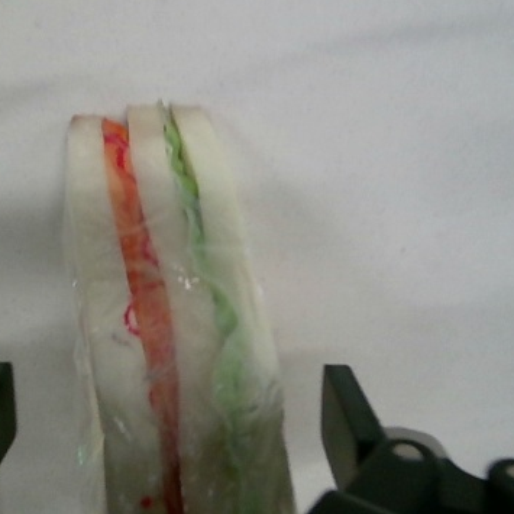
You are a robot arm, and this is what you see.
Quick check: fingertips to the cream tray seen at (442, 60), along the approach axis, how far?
Roughly 5.3cm.
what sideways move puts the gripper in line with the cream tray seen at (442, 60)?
Around 9.4cm to the right.
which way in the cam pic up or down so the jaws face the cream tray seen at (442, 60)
Up, in the camera frame.
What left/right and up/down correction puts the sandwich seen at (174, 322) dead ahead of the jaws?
It needs 0.1cm to the right and 2.1cm up.
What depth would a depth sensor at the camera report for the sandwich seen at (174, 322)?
It's 15.1cm away.
